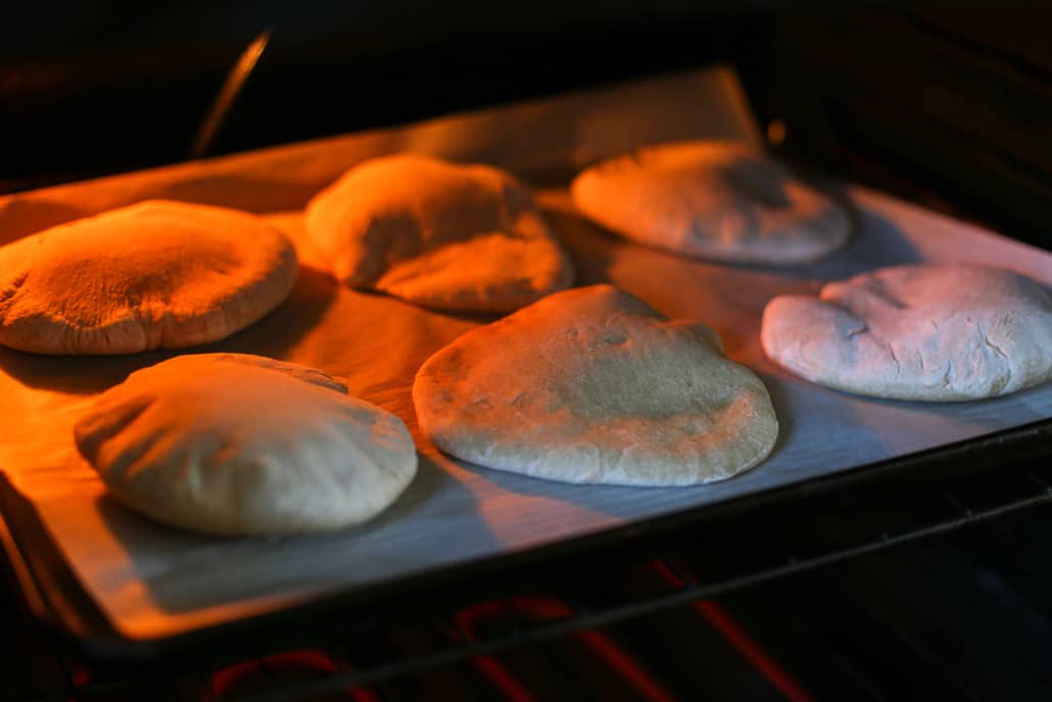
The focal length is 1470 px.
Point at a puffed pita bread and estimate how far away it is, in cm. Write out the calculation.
Position in the image: (595, 395)
Edge pixels: (416, 380), (772, 412)
Size in pixels = √((772 - 416)² + (412 - 380)²) = 357 px
Real size ≈ 14.0 cm
Distance from the camera = focal length × real size / size in pixels = 1470 × 14.0 / 357 = 57.6 cm
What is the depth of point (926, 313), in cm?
63.6
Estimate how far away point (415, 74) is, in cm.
73.0
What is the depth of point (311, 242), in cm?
70.4
